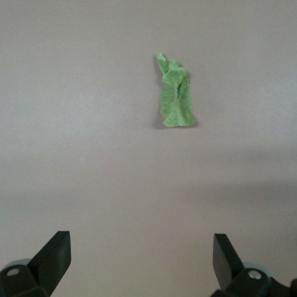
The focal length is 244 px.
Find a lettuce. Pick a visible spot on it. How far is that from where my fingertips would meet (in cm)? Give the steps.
Where the fingertips would meet: at (142, 245), depth: about 16.4 cm
Lettuce: at (176, 94), depth: about 45.8 cm
Ahead = object depth - fingertip depth = 45.8 - 16.4 = 29.4 cm
Right of the fingertips: about 4.5 cm
Down from the fingertips: about -17.4 cm
Total distance = sqrt(ahead^2 + right^2 + down^2) = sqrt(29.4^2 + 4.5^2 + (-17.4)^2) = 34.5 cm
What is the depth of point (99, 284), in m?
0.525
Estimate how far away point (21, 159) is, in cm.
50.8
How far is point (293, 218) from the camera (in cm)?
49.9
